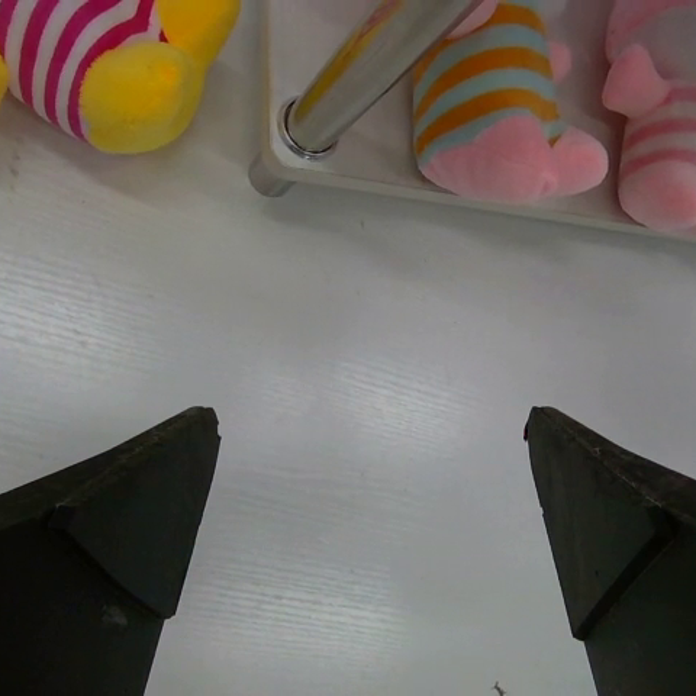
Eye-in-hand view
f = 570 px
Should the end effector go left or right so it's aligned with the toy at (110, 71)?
left
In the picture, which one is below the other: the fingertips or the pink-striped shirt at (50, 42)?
the fingertips
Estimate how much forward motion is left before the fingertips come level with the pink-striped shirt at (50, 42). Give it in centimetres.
15.2
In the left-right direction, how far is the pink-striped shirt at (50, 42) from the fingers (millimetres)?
left: 128
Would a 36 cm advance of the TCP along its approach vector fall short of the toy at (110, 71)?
no
